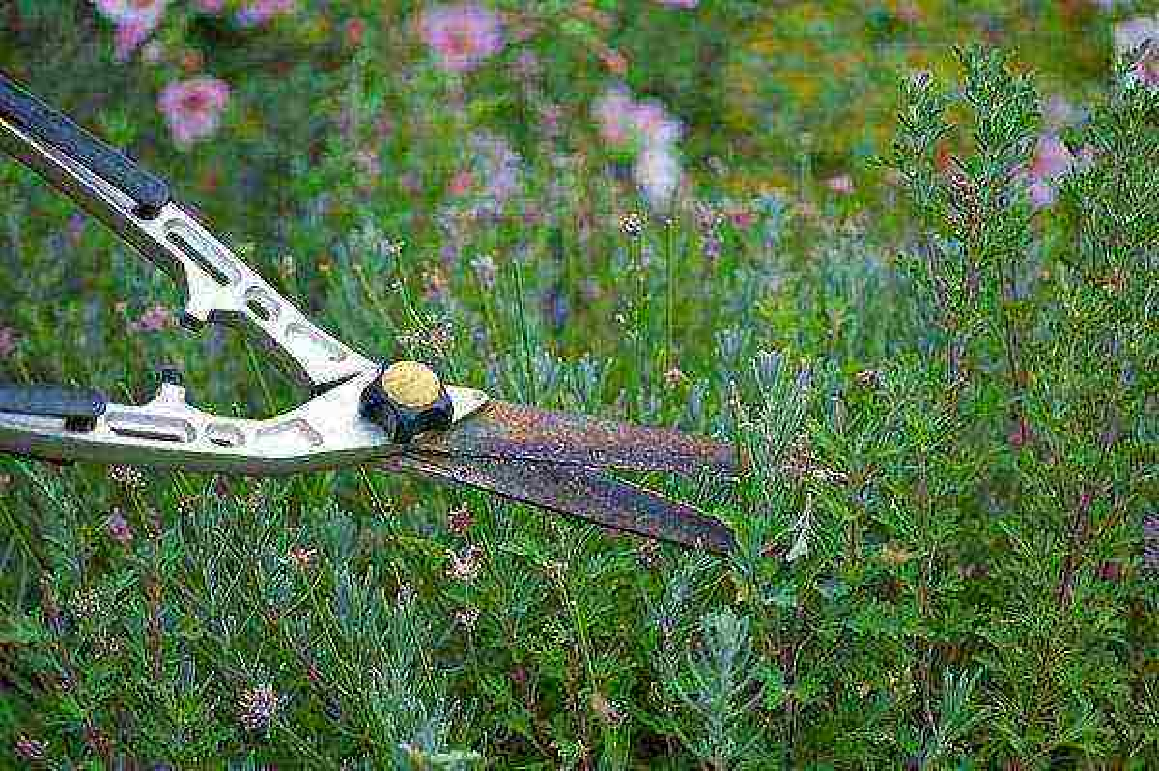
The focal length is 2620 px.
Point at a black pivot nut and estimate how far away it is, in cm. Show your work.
Pixel: (406, 400)
Edges: (362, 395), (452, 408)
Span in the image = √((452 − 362)² + (408 − 395)²) = 91 px
Real span ≈ 4.4 cm
Depth = focal length × real span / span in the image = 2620 × 4.4 / 91 = 126.7 cm
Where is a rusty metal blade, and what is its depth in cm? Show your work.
Pixel: (574, 495)
Edges: (385, 460), (733, 538)
Span in the image = √((733 − 385)² + (538 − 460)²) = 357 px
Real span ≈ 17.3 cm
Depth = focal length × real span / span in the image = 2620 × 17.3 / 357 = 127.0 cm
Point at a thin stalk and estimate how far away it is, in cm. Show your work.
Pixel: (640, 315)
Edges: (638, 236), (640, 395)
Span in the image = √((640 − 638)² + (395 − 236)²) = 159 px
Real span ≈ 9.5 cm
Depth = focal length × real span / span in the image = 2620 × 9.5 / 159 = 156.5 cm
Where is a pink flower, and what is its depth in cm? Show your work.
Pixel: (194, 109)
Edges: (170, 134), (221, 82)
Span in the image = √((221 − 170)² + (134 − 82)²) = 73 px
Real span ≈ 5.7 cm
Depth = focal length × real span / span in the image = 2620 × 5.7 / 73 = 204.6 cm
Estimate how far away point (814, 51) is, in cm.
254.1
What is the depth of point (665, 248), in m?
1.759
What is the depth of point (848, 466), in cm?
127.8
